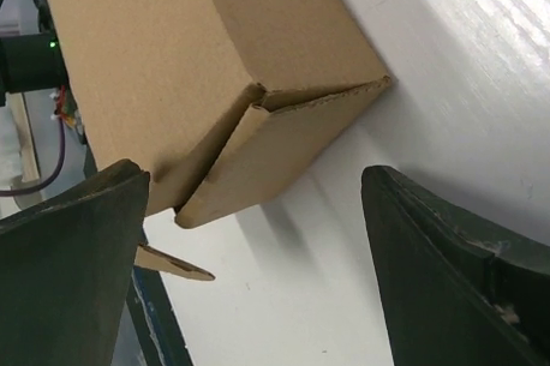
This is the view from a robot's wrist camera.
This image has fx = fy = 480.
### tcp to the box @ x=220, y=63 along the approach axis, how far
Looks like 0.015 m.

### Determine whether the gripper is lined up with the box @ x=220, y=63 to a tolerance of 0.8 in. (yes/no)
No

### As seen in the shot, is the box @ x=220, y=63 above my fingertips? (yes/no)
Yes.

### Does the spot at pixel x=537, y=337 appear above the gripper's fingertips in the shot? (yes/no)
No.

